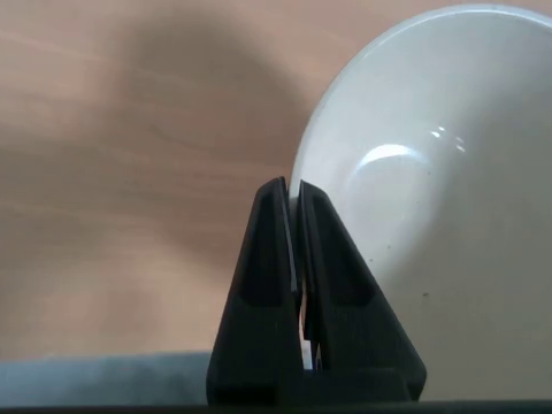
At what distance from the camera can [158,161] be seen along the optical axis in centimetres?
19.1

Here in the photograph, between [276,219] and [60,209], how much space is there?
0.369 feet

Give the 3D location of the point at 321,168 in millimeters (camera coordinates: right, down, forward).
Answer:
(18, -15, 152)

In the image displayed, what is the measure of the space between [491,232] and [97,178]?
0.616 feet

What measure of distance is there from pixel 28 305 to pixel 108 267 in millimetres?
33

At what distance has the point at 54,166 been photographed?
165mm

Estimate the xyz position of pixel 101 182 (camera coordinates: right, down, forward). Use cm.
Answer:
(-8.2, -1.2, 17.3)

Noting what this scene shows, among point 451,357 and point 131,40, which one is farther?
point 131,40

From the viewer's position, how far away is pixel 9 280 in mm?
141

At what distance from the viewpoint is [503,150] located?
17.6cm

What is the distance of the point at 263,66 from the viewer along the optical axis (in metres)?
0.256

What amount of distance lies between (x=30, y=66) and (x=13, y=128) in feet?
0.118

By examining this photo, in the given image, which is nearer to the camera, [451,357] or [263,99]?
[451,357]

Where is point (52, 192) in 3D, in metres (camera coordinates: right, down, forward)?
(-0.098, -0.006, 0.161)

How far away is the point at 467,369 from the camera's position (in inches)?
6.04

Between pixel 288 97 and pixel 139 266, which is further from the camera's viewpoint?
pixel 288 97

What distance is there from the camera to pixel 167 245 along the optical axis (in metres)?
0.177

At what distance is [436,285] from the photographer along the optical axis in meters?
0.179

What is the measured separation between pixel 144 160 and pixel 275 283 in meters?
0.131

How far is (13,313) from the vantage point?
0.138m

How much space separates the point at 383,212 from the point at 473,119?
5.7 cm
